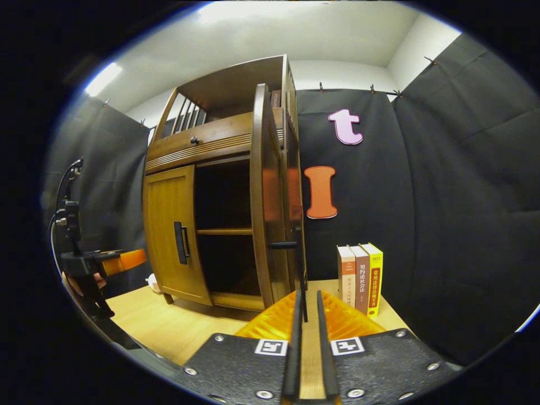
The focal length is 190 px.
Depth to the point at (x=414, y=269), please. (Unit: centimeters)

72 cm

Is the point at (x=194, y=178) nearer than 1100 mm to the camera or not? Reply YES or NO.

YES

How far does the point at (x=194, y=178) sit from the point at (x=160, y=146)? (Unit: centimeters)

27 cm

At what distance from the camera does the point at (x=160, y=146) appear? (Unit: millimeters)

601 mm

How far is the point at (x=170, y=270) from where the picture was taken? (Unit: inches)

22 in

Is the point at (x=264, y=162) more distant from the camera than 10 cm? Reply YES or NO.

YES

